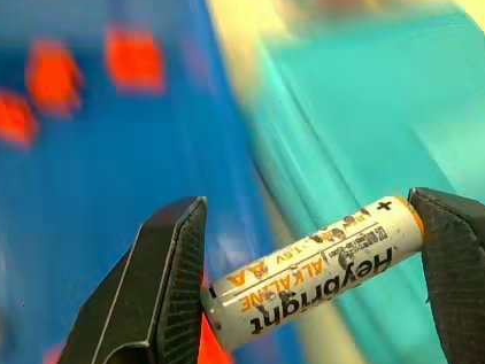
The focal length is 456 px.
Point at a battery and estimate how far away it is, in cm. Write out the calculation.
Location: (313, 272)
Edges: (210, 322), (417, 216)
Size in pixels = sqrt((417 - 210)^2 + (322 - 216)^2) = 233 px
True size: about 4.8 cm
Depth = focal length * true size / size in pixels = 456 * 4.8 / 233 = 9.4 cm
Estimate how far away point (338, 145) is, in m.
0.227
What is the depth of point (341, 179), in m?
0.220
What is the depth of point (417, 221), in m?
0.095
